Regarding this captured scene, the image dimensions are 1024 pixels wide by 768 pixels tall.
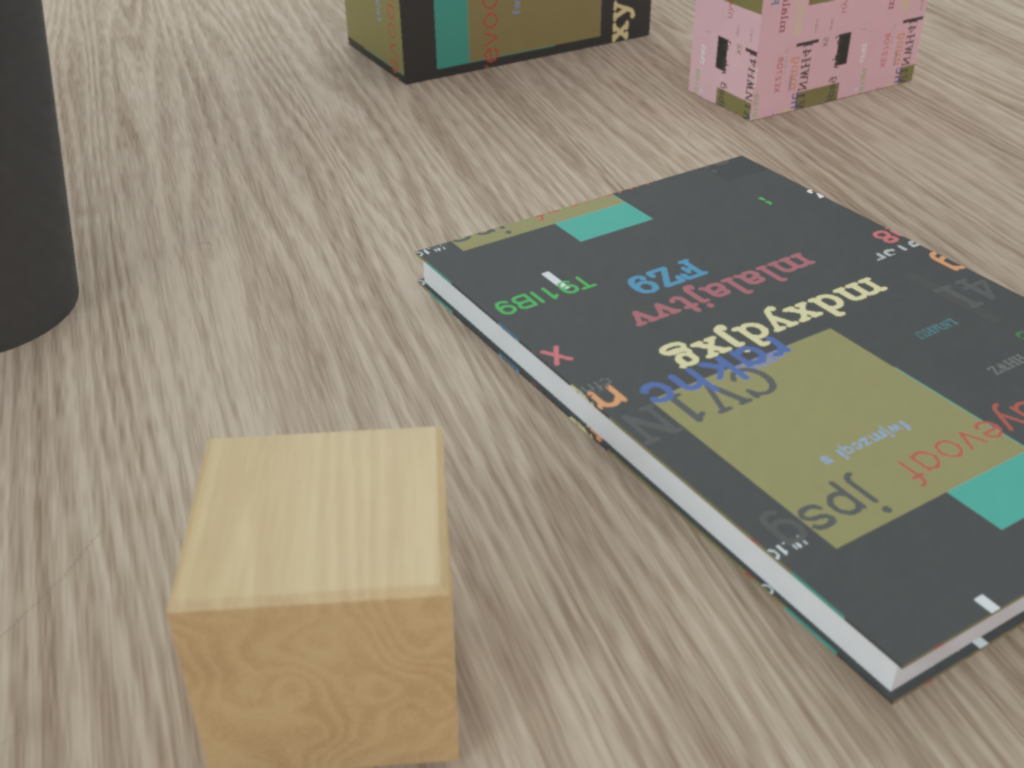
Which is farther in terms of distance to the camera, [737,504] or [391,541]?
[737,504]

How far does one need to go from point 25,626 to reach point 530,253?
0.576ft

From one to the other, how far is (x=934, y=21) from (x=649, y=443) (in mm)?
392

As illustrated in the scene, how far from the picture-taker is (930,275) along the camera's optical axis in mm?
325

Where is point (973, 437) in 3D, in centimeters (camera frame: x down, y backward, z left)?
(1.3, -26.2, -10.8)

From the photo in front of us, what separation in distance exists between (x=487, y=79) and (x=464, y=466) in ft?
0.886

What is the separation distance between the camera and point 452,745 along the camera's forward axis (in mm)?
200

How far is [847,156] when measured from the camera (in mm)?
422

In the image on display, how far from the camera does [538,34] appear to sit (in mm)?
510

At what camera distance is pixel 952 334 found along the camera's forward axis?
0.980ft

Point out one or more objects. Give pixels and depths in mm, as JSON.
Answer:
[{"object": "cube", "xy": [319, 601], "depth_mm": 177}]

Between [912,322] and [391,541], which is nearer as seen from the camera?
[391,541]

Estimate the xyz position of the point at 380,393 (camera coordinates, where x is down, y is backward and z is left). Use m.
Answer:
(0.003, -0.299, 0.035)

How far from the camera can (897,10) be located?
45.9 cm

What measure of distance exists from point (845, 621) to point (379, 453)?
0.097m

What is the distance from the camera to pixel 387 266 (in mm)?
356

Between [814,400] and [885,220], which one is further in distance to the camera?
[885,220]

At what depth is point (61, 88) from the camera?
1.614ft
